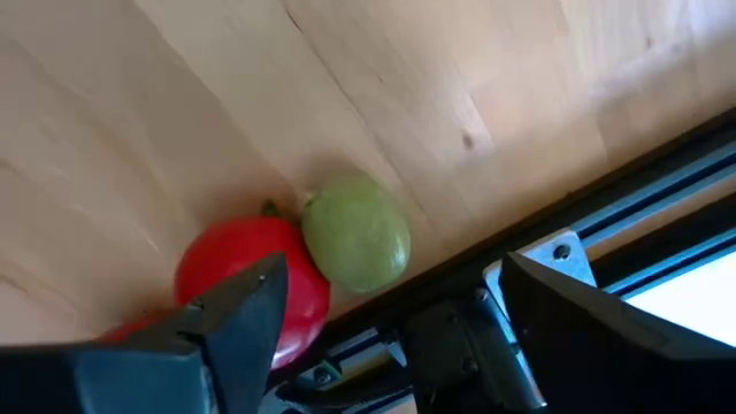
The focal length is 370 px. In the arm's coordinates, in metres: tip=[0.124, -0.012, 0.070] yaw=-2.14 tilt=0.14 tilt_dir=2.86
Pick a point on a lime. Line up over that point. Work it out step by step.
Lime: at (358, 234)
Where the gripper would land: (386, 184)
Gap right in the image: about -0.013 m
Gap up in the image: about -0.013 m
Image right, in the arm's axes = (cos(yaw), sin(yaw)) = (cos(-2.14), sin(-2.14)) = (-0.539, -0.842)
Image up, in the arm's axes = (-sin(yaw), cos(yaw)) = (0.842, -0.539)
Move = gap right * image right + gap up * image up = -0.013 * (-0.539, -0.842) + (-0.013) * (0.842, -0.539) = (-0.004, 0.018) m
New position = tip + move = (0.124, -0.012) + (-0.004, 0.018) = (0.120, 0.006) m
Length of the move = sqrt((-0.004)^2 + 0.018^2) = 0.018 m
Lined up before moving (within 0.02 m)? 0.018 < 0.02, so yes
